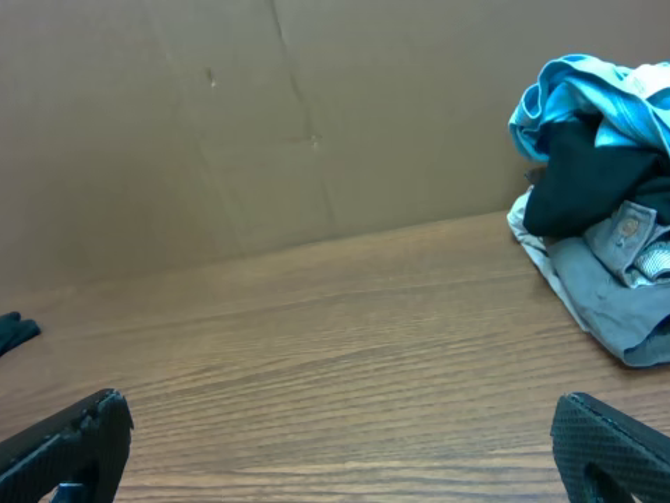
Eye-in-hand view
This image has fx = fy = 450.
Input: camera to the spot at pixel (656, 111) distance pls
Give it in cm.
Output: 33.2
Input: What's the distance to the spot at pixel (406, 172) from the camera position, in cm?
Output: 60.3
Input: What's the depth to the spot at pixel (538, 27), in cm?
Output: 51.0
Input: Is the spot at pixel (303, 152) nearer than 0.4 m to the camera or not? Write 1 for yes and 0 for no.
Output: 0
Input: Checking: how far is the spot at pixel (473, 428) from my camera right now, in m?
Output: 0.308
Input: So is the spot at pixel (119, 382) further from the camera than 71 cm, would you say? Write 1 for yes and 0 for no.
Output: 0
